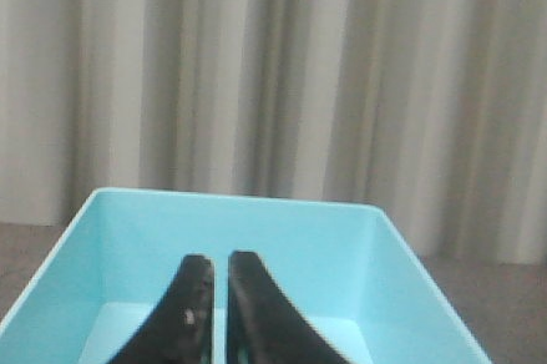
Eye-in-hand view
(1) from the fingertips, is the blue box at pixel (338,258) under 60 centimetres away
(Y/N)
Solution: Y
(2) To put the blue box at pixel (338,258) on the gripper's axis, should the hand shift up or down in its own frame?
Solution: down
